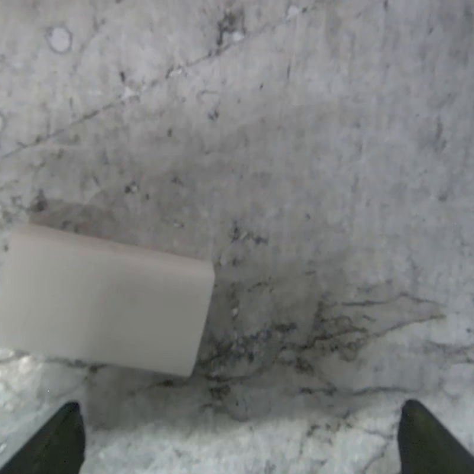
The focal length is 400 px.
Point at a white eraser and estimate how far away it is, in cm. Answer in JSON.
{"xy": [98, 300], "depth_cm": 8.9}
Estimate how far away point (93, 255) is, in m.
0.087
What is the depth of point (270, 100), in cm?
9.8
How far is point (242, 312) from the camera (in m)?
0.105
